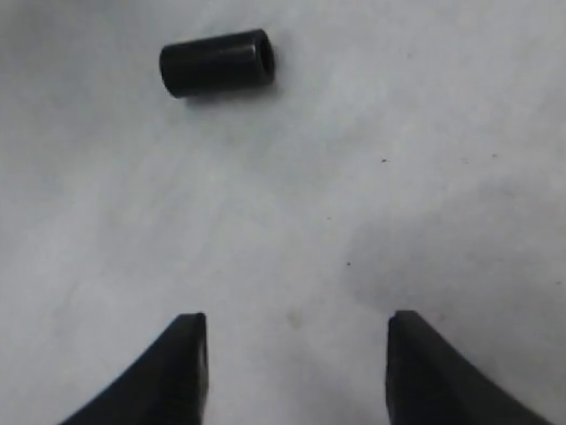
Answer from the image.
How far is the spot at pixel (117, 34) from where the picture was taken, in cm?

It's roughly 19.6 centimetres from the lens.

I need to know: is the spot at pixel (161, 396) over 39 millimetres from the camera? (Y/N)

Y

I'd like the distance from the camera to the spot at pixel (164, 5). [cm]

It's roughly 19.0 centimetres from the lens.

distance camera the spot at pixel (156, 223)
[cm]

I'd say 19.6 centimetres.

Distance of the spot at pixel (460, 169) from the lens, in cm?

The spot at pixel (460, 169) sits about 16.5 centimetres away.

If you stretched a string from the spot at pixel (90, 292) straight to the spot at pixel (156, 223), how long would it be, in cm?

Estimated: 3.9 centimetres.

